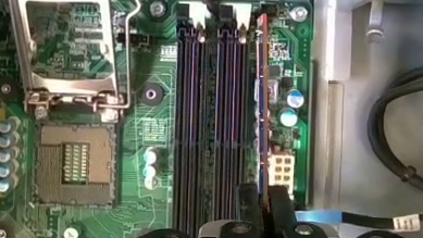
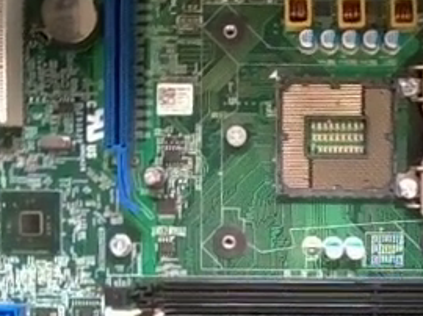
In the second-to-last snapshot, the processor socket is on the left.
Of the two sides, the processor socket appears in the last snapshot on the right.
